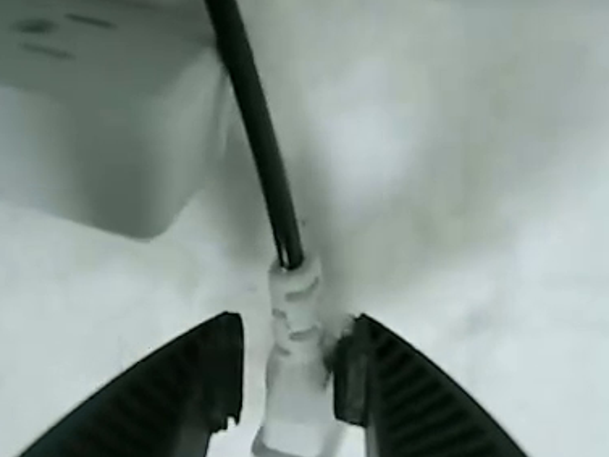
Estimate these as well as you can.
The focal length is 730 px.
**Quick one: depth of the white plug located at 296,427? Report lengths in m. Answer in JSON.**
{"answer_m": 0.130}

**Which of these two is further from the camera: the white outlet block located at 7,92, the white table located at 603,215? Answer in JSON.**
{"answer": "white table"}

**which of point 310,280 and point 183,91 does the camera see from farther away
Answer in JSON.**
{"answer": "point 310,280"}

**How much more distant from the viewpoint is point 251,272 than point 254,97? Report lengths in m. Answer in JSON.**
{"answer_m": 0.025}

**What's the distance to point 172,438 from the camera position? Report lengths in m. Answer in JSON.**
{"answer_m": 0.101}

